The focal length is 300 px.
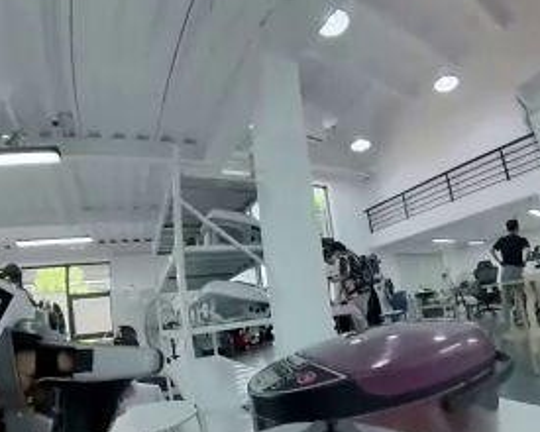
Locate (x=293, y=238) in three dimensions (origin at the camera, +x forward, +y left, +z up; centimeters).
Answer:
(156.2, -12.1, -11.6)

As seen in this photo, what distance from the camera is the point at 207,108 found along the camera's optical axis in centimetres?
282.9

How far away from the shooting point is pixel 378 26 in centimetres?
549.9

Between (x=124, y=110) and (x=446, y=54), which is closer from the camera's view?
(x=124, y=110)

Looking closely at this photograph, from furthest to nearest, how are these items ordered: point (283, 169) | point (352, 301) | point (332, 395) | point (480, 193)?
point (480, 193) → point (352, 301) → point (283, 169) → point (332, 395)

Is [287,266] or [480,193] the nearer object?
[287,266]

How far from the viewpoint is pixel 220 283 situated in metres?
1.63

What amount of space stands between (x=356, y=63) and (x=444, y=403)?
7.43 metres

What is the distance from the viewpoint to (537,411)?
35.1 centimetres

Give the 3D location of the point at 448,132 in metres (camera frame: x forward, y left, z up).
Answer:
(6.648, -4.359, 2.291)

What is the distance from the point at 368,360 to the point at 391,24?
7.00 metres

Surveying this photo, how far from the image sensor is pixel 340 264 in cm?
399.8

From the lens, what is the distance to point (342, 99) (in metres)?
7.25

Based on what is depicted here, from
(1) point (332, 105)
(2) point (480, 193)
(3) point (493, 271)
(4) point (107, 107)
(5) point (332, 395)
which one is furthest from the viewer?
(1) point (332, 105)

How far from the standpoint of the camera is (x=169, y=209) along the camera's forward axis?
216.9 cm

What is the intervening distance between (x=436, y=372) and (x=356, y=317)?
3755mm

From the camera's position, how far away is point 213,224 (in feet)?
5.42

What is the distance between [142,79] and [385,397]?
272.5cm

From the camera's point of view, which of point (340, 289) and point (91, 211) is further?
point (91, 211)

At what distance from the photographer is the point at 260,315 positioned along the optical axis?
5.507 feet

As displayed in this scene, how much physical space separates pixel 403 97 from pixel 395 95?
10.59 inches

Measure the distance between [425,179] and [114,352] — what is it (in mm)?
8190

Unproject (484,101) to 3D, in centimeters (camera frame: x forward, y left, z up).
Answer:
(581.5, -482.2, 296.5)
